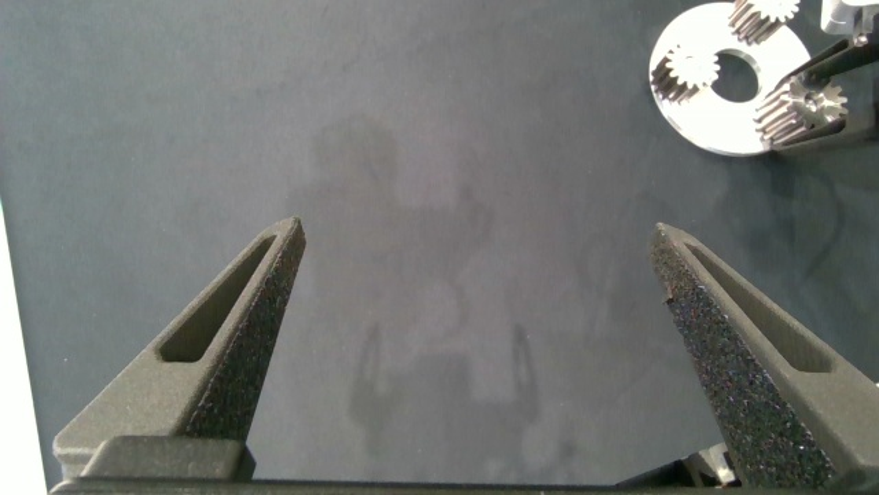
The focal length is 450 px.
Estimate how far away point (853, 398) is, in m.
0.072
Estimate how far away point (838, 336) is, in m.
0.328
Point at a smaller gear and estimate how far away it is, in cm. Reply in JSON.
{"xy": [684, 73], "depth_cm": 33.4}
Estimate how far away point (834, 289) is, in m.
0.335
